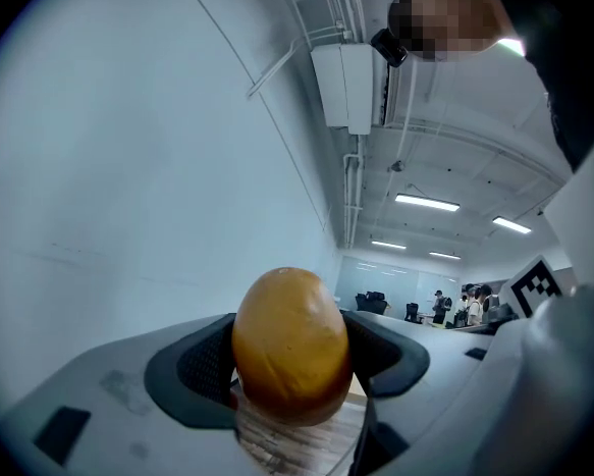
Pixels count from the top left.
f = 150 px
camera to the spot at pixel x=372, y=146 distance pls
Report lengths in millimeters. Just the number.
2195
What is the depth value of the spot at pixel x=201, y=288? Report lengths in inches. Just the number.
24.3
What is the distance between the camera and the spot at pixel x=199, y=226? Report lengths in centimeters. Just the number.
56.3
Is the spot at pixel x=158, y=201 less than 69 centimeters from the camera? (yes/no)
yes
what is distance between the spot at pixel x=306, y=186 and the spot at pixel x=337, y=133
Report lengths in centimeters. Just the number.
127.3
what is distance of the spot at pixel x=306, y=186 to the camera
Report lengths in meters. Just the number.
1.638
